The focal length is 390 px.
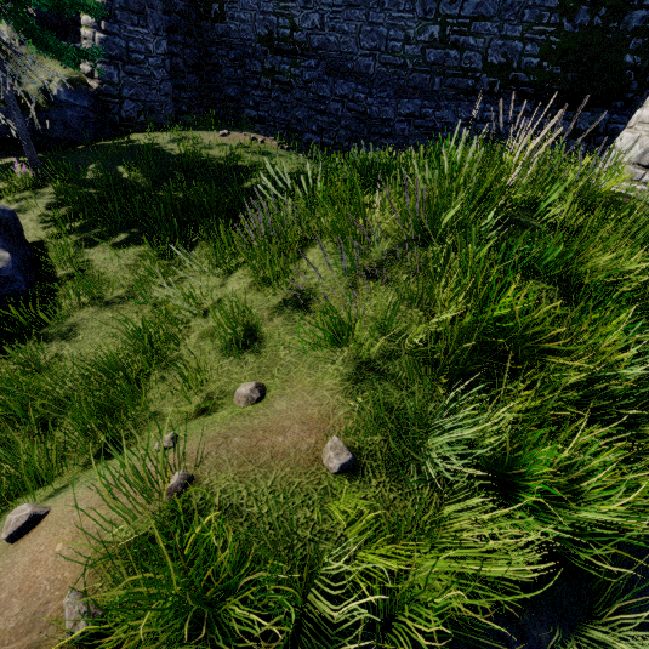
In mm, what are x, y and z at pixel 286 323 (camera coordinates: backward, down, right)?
(-4590, 4, -452)

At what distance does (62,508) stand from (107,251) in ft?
22.5

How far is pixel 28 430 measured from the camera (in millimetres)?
5017

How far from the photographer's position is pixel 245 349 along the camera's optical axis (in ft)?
15.2

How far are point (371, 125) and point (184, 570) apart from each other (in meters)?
18.0

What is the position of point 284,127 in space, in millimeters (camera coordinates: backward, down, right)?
(-18586, -9031, -1897)

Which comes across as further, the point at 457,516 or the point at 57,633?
the point at 457,516

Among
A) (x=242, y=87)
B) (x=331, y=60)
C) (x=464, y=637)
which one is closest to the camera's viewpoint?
(x=464, y=637)

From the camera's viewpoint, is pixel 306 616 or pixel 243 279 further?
pixel 243 279

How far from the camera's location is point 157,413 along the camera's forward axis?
4533 millimetres

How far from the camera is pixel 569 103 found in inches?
574

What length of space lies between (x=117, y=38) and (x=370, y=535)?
64.0 feet

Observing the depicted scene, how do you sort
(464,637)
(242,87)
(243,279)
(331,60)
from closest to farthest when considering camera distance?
(464,637), (243,279), (331,60), (242,87)

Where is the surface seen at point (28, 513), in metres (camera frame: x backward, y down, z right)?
(-2.85, 1.48, -2.30)

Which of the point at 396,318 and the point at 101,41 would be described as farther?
the point at 101,41

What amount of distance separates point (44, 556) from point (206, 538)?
49.9 inches

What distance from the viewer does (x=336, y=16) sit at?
1639 cm

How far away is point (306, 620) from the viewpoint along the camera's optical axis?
2293 millimetres

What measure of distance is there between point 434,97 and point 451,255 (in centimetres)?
1547

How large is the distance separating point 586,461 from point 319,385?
91.7 inches

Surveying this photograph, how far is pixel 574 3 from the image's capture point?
13368mm

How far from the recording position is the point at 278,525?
8.38 feet

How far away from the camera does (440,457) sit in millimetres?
3101
